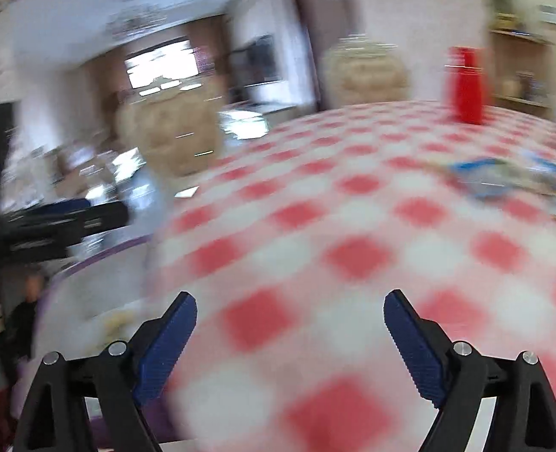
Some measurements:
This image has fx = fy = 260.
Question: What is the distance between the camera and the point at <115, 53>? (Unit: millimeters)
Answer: Close to 3529 millimeters.

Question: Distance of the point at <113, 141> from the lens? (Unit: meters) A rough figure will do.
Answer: Around 4.07 meters.

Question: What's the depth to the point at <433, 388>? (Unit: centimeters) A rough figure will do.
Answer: Estimated at 6 centimeters.

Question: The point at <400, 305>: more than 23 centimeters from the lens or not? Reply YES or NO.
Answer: NO

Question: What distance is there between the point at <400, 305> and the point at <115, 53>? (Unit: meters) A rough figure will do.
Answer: approx 5.77 meters

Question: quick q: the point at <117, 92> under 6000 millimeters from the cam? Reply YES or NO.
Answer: YES

